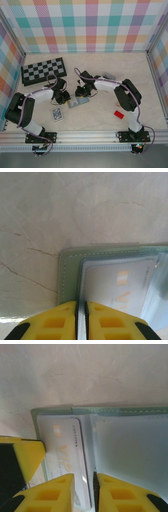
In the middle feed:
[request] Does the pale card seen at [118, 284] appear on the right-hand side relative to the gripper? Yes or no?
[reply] yes
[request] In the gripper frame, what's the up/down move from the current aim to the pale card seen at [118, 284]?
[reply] 1.1 cm up.
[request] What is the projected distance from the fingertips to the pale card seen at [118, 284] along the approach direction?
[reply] I'd say 1.2 cm.
